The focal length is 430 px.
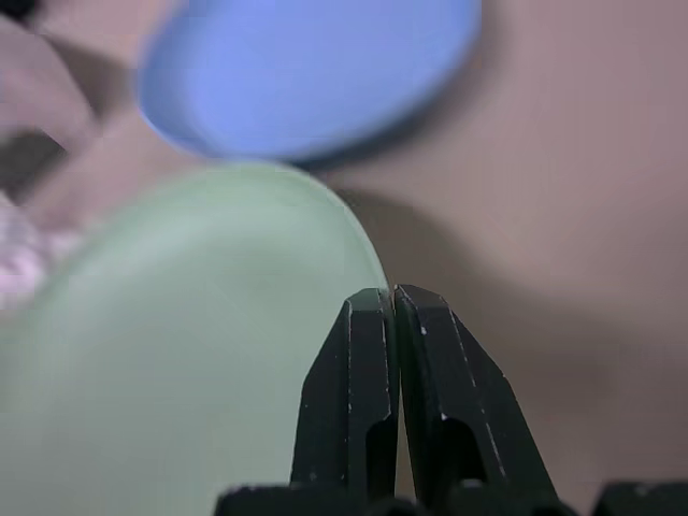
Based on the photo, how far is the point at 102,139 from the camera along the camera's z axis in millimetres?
243

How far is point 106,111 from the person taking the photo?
0.253 m

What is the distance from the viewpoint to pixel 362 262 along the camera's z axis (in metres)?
0.117

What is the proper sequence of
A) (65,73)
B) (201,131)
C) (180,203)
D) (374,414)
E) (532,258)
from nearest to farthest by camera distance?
1. (374,414)
2. (532,258)
3. (180,203)
4. (201,131)
5. (65,73)

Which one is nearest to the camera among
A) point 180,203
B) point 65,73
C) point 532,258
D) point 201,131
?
point 532,258

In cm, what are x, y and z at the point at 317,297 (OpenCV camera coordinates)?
(-0.7, 1.1, 13.0)

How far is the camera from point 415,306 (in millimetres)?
82

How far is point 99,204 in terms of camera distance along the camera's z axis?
221mm

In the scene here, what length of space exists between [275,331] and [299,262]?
23mm

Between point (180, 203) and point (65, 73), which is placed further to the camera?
point (65, 73)

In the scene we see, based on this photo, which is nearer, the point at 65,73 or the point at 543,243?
the point at 543,243

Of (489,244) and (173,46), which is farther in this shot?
(173,46)

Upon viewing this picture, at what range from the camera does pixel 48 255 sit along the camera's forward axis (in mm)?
217

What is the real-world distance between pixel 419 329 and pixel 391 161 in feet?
0.353

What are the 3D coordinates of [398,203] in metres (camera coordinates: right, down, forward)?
(0.023, -0.022, 0.162)

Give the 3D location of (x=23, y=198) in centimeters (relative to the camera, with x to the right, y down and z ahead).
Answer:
(-18.1, -3.7, 23.9)

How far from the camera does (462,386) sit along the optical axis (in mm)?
66

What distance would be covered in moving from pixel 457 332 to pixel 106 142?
24.1 cm

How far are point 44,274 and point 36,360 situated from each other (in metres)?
0.038

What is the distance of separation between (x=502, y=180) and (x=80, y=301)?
0.608 ft

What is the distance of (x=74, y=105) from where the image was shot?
0.858 feet

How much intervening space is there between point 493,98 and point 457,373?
5.34 inches

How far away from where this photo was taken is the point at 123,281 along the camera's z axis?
185mm
